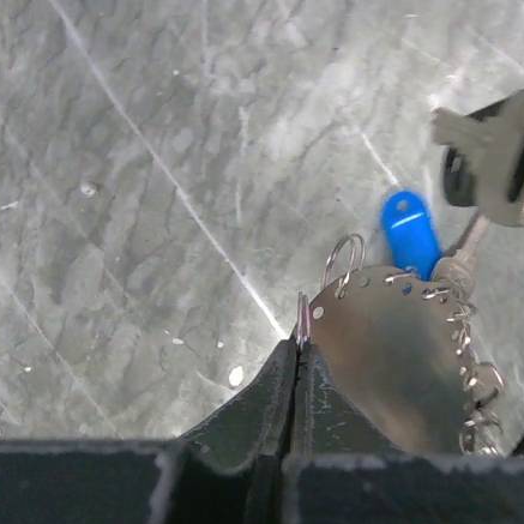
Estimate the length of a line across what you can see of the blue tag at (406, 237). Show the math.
True size ≈ 2.1 cm
Endpoints: (388, 243), (434, 229)
Apparent size = √((434 - 388)² + (243 - 229)²) = 48 px
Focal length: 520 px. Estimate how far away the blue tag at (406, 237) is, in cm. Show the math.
Distance = focal length · true size / apparent size = 520 · 2.1 / 48 = 22.8 cm
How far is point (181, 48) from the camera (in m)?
0.198
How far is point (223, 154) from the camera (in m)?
0.207
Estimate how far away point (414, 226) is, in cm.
21.8
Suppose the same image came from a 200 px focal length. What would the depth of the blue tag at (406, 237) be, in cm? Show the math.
Distance = focal length · true size / apparent size = 200 · 2.1 / 48 = 8.8 cm
